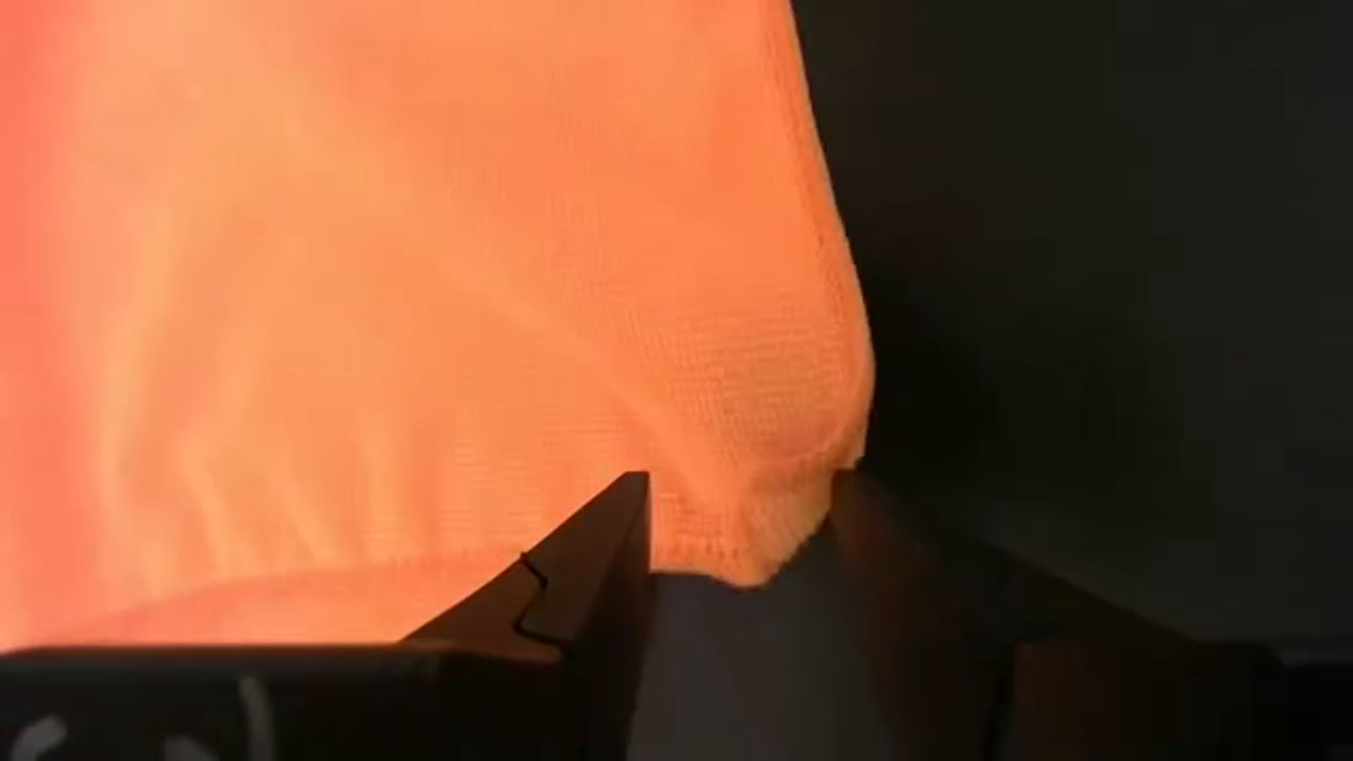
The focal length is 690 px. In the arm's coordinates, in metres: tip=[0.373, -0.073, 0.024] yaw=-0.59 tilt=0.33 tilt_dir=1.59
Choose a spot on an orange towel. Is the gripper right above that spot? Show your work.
Orange towel: at (430, 275)
Going straight down, the gripper lands at: (755, 482)
Offset right in the picture ≈ -0.069 m
Offset up in the picture ≈ 0.040 m
Picture right, in the arm's axes = (cos(yaw), sin(yaw)) = (cos(-0.59), sin(-0.59)) = (0.831, -0.556)
Picture up, in the arm's axes = (-sin(yaw), cos(yaw)) = (0.556, 0.831)
Move = offset right × picture right + offset up × picture up = -0.069 × (0.831, -0.556) + 0.040 × (0.556, 0.831) = (-0.035, 0.072) m
Target = tip + move = (0.373, -0.073) + (-0.035, 0.072) = (0.338, -0.001) m
Length of the move = √((-0.035)² + 0.072²) = 0.080 m
Lined up (within 0.02 m)? 0.080 ≥ 0.02, so no
